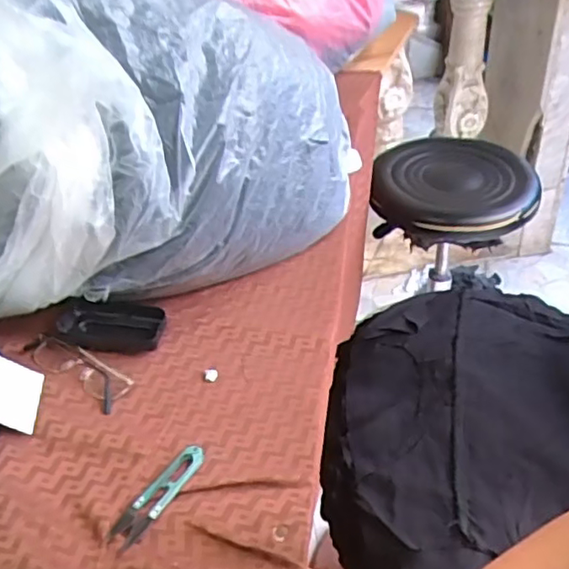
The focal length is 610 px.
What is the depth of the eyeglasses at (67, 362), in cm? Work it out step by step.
Edge pixels: (35, 338), (120, 398)
Real span ≈ 10.2 cm
Span in the image = √((120 - 35)² + (398 - 338)²) = 104 px
Depth = focal length × real span / span in the image = 610 × 10.2 / 104 = 59.8 cm
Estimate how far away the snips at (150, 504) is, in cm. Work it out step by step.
Edge pixels: (196, 445), (109, 541)
Real span ≈ 10.3 cm
Span in the image = √((196 - 109)² + (541 - 445)²) = 130 px
Depth = focal length × real span / span in the image = 610 × 10.3 / 130 = 48.3 cm
